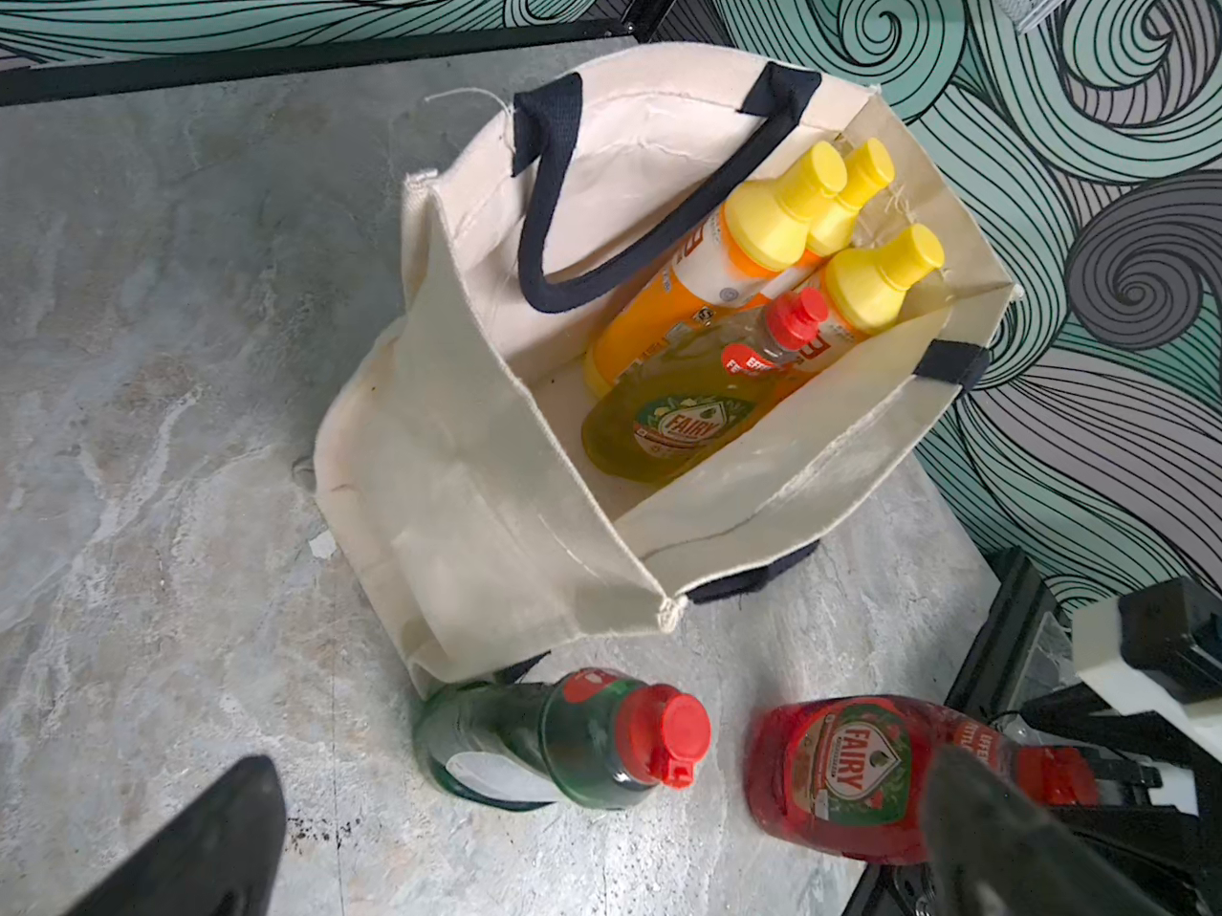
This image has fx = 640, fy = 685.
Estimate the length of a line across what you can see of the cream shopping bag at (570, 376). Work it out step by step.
Physical size ≈ 41.2 cm
Edges: (328, 525), (929, 156)
Apparent size = sqrt((929 - 328)^2 + (525 - 156)^2) = 705 px
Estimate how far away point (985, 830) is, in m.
0.080
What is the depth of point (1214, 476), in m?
0.596
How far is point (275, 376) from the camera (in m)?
0.399
